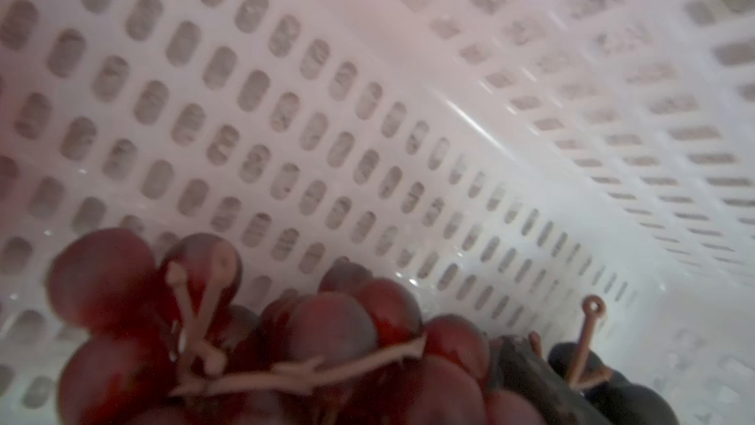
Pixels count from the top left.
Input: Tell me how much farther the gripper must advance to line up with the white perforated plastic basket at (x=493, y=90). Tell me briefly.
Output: 3.2 centimeters more.
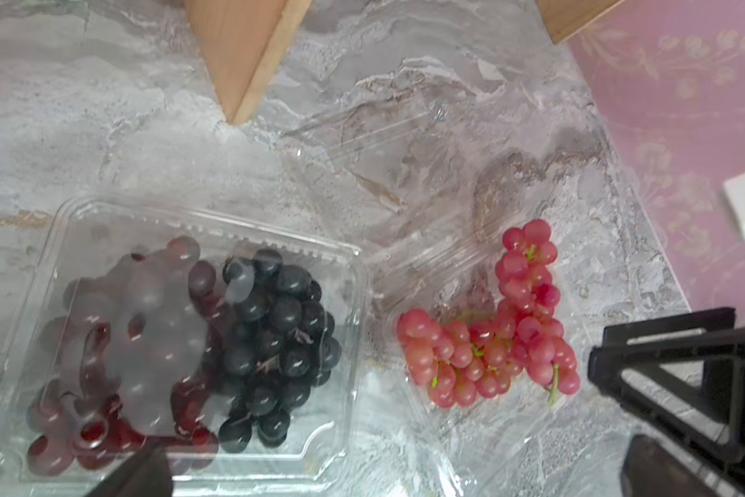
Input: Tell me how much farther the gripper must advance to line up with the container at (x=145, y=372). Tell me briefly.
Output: 10.1 centimeters more.
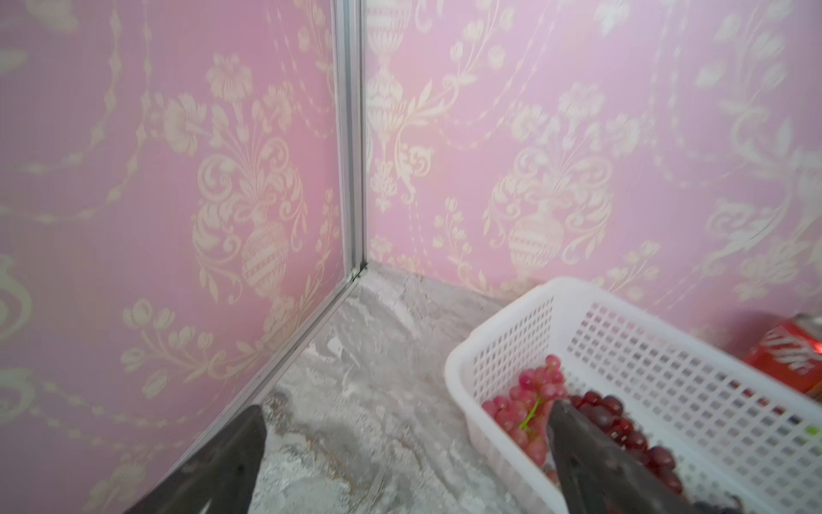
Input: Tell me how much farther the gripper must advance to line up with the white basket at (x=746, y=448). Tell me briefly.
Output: 11.4 centimeters more.
